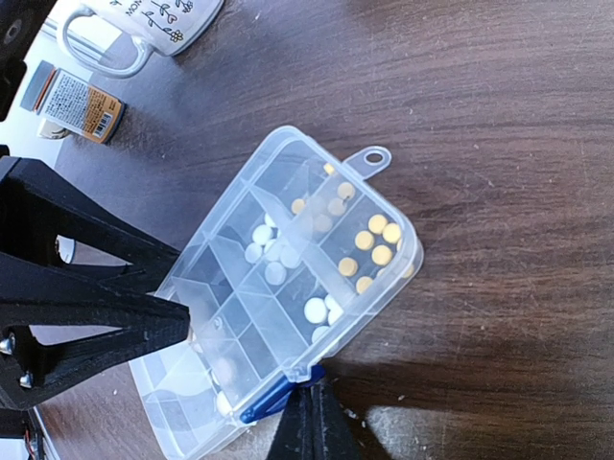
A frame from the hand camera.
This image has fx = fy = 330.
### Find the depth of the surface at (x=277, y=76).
The camera is 0.152 metres from the surface at (x=277, y=76).

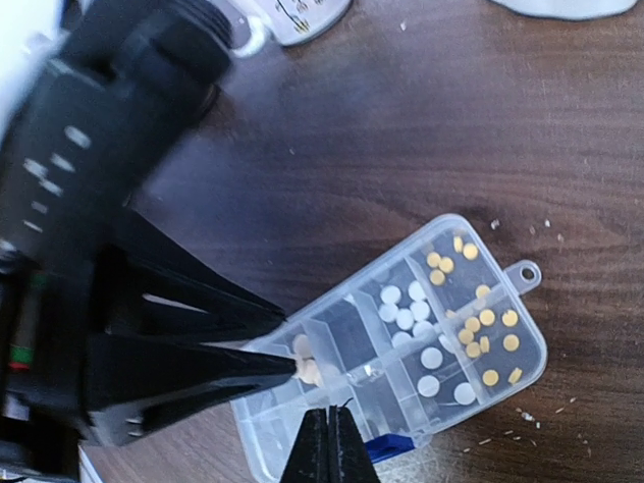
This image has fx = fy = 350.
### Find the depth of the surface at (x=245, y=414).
The camera is 0.146 metres from the surface at (x=245, y=414).

